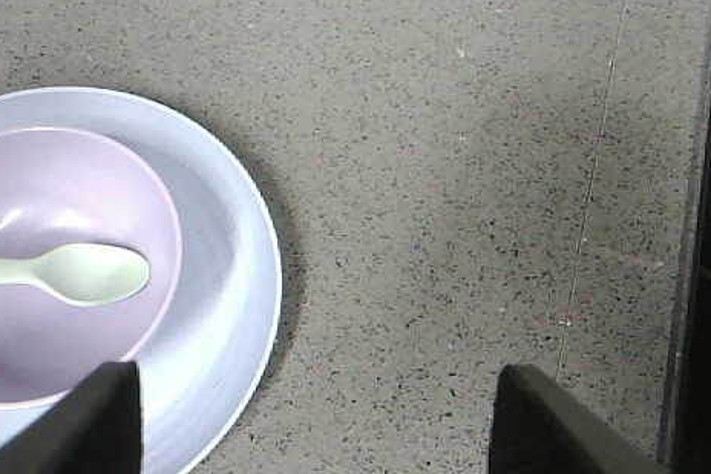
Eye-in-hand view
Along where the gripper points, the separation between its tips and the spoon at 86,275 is 25 cm.
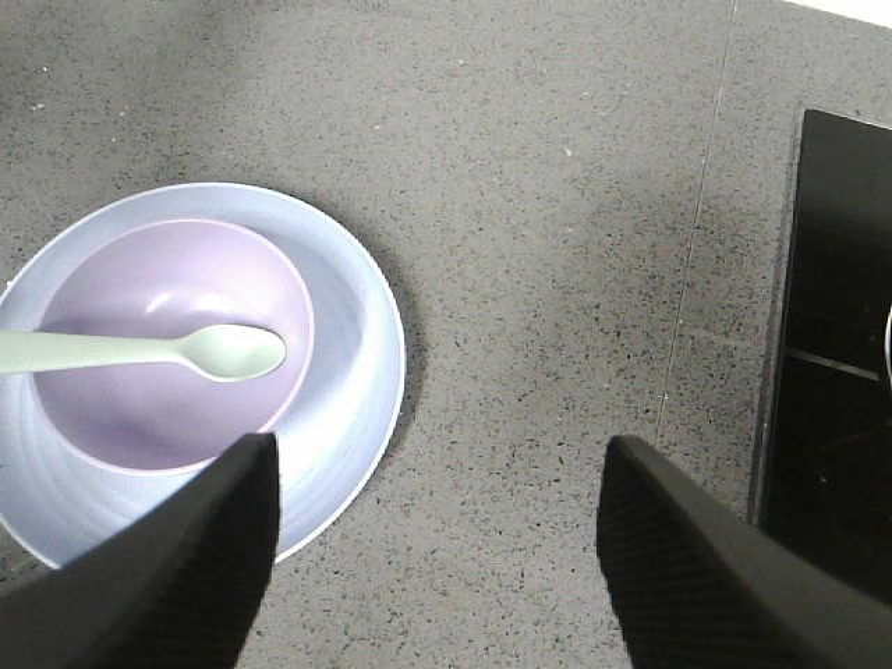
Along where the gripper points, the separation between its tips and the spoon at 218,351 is 25 cm.
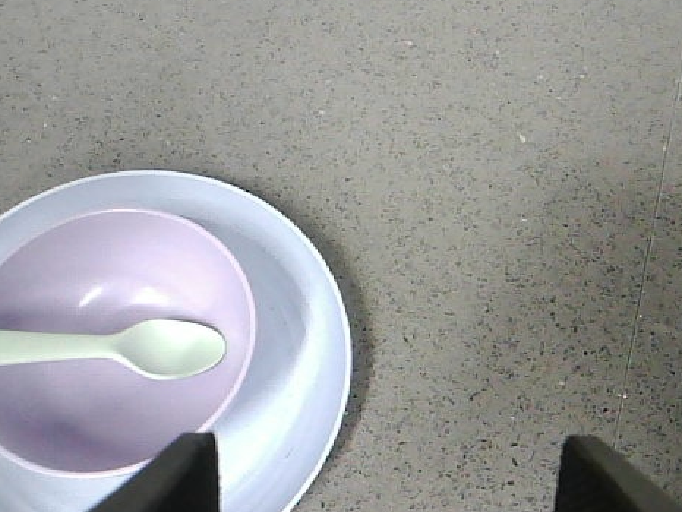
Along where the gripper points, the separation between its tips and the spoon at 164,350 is 25 cm.
